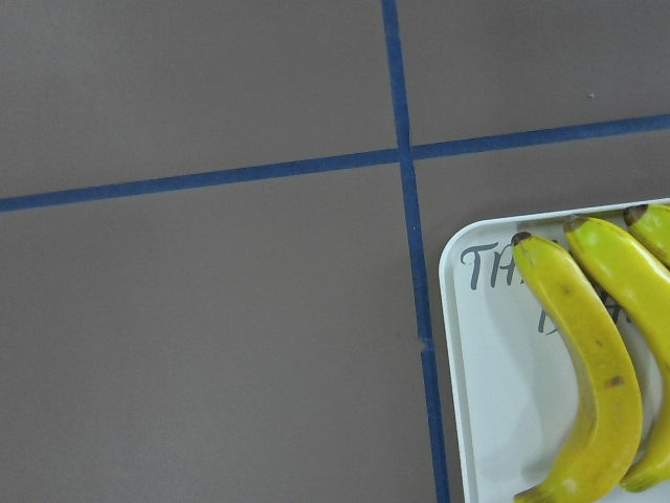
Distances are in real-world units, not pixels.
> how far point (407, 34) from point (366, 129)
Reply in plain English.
Point (407, 34) and point (366, 129) sit about 0.07 metres from each other.
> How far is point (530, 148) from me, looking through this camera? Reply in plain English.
Relative to the camera, point (530, 148) sits at a depth of 0.33 metres.
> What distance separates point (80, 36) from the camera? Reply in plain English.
From the viewpoint of this photo, point (80, 36) is 0.35 metres away.
